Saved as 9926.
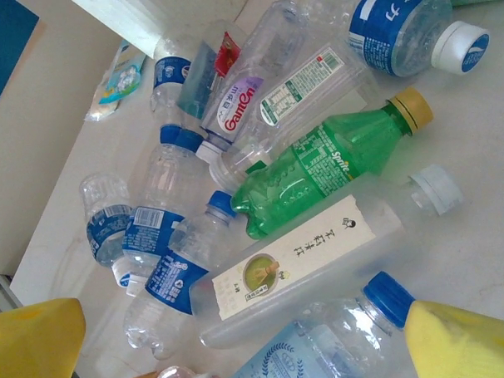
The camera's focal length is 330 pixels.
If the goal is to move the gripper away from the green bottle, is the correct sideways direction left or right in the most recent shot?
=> Left.
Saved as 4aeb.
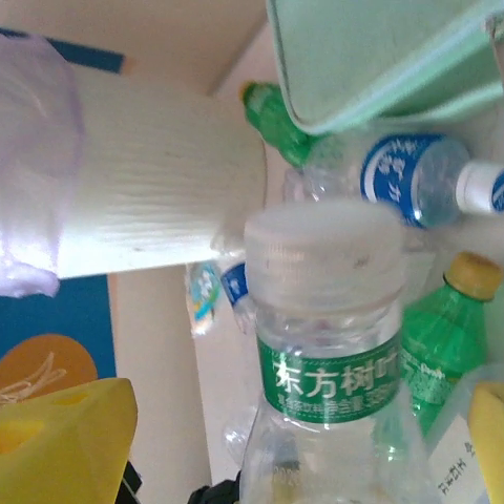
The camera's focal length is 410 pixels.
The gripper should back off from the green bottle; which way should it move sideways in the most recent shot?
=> Left.
